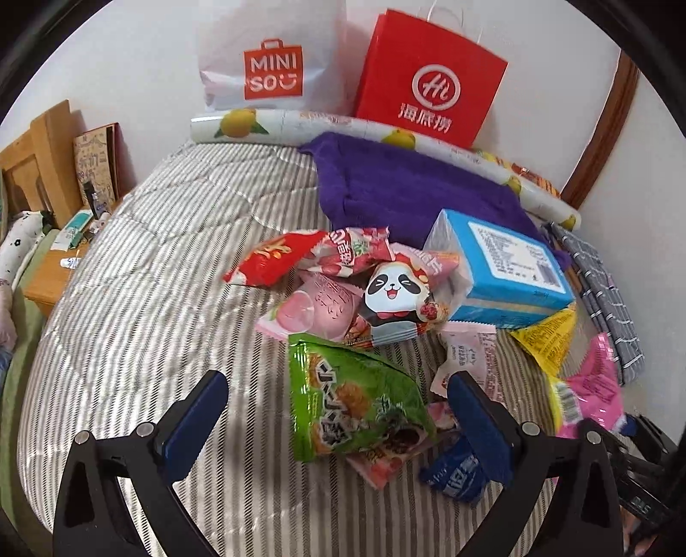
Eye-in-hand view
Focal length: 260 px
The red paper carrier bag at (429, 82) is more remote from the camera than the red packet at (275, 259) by 142 mm.
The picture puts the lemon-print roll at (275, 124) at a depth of 316 mm.
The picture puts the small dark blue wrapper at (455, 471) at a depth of 121 mm.
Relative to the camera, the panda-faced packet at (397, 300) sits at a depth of 155 mm.
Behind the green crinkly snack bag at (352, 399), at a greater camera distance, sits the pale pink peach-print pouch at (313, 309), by 51 mm.
